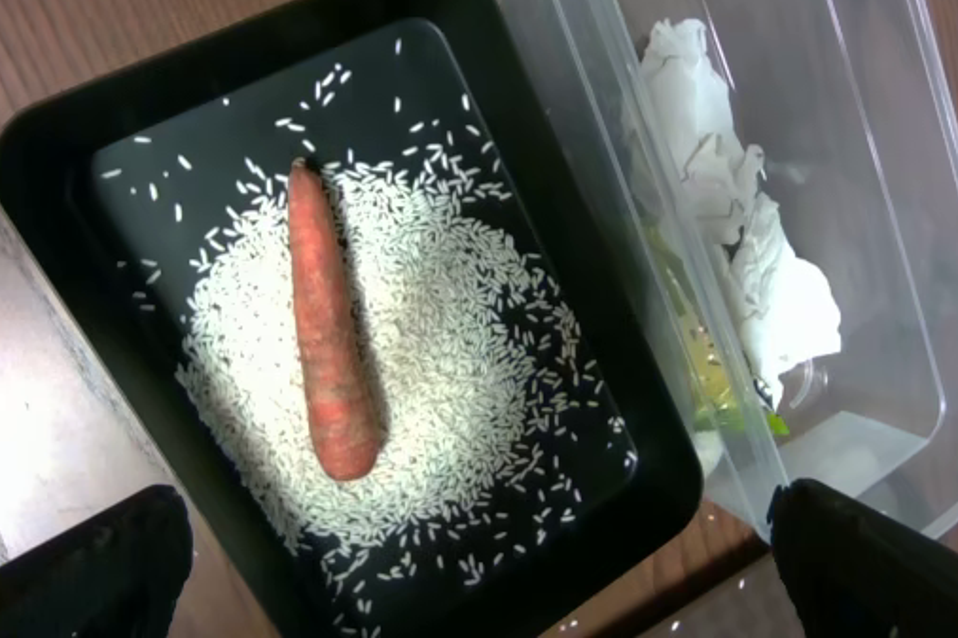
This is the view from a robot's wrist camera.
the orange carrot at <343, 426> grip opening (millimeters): 21
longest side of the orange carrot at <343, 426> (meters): 0.13
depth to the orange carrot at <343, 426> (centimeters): 25
